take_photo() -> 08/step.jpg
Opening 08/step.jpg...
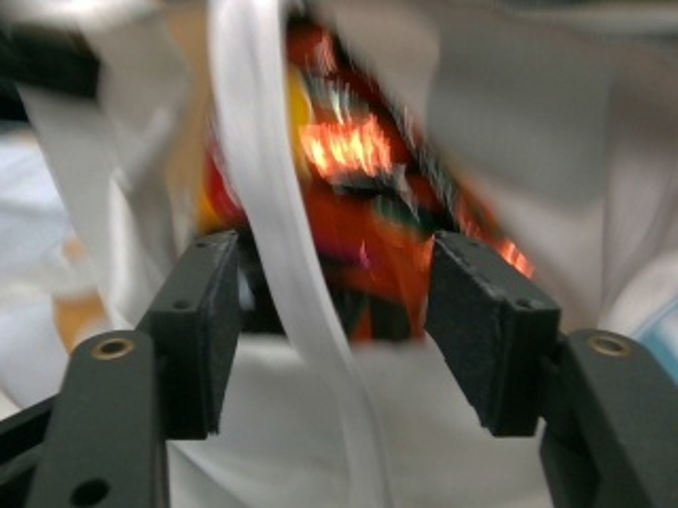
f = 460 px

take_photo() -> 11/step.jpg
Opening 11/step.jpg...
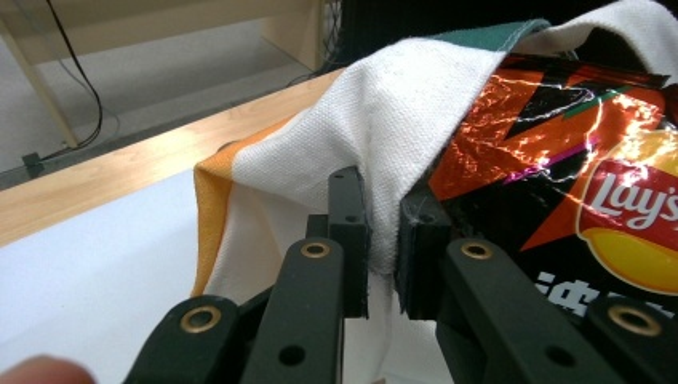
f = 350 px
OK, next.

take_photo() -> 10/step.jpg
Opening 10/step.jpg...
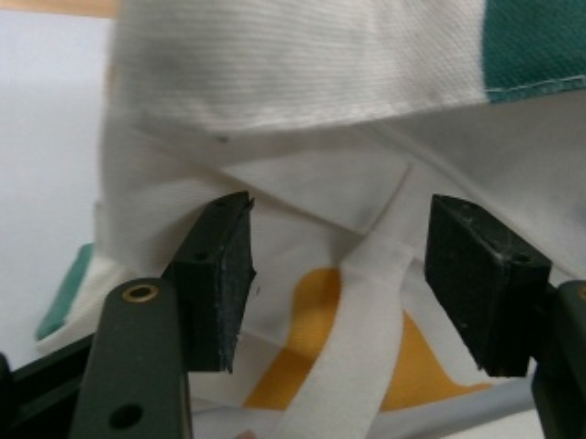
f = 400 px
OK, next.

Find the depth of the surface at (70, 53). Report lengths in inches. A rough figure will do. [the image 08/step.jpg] Close to 7 in.
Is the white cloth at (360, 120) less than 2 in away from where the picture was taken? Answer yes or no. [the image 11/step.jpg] No
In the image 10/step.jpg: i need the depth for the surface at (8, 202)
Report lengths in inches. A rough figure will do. The surface at (8, 202) sits about 7 in away.
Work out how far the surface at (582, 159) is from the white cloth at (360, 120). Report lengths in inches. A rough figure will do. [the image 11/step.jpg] About 3 in.
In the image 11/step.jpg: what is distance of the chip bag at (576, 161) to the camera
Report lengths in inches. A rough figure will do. That's 4 in.
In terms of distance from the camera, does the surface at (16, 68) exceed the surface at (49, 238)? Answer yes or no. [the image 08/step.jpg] No
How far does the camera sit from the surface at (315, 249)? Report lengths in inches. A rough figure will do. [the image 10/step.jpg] Roughly 5 in from the viewpoint.
